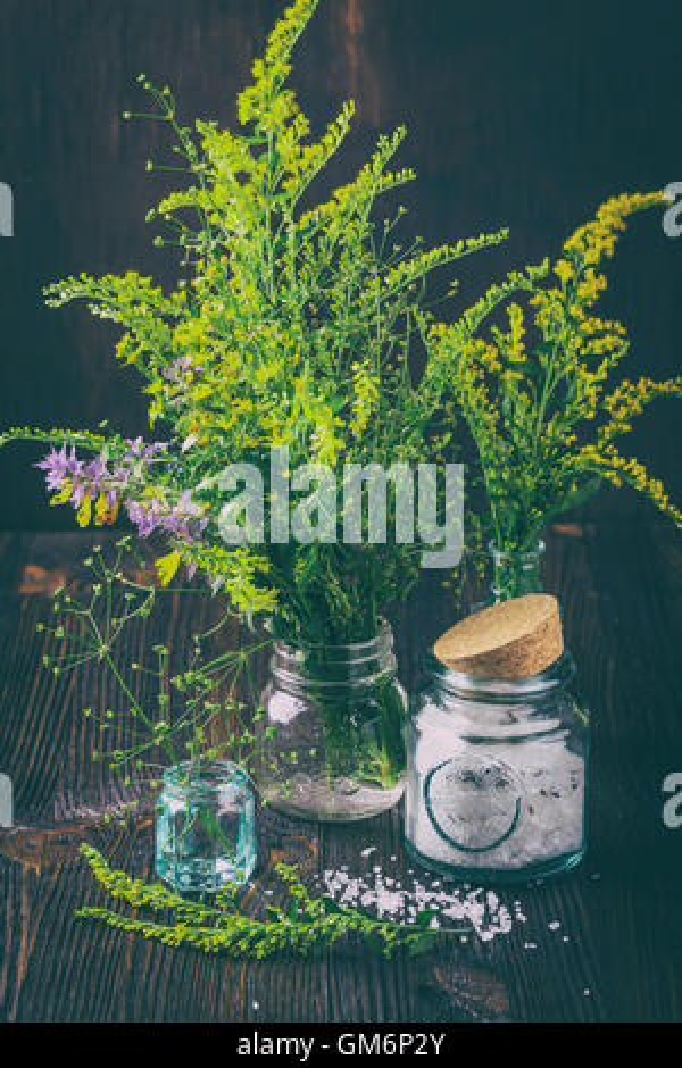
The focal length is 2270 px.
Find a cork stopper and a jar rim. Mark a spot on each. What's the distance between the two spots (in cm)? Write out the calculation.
Cork stopper: at (505, 639), depth ≈ 104.7 cm
Jar rim: at (501, 685), depth ≈ 105.5 cm
Difference across the image ≈ 2.2 cm
Depth difference = 105.5 - 104.7 = 0.8 cm
Total distance = √(difference across the image² + depth difference²) = √(2.2² + 0.8²) = 2.3 cm
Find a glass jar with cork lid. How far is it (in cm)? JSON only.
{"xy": [498, 751], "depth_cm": 107.1}
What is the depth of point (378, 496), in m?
1.07
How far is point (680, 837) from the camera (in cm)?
112.3
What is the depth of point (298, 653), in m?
1.11
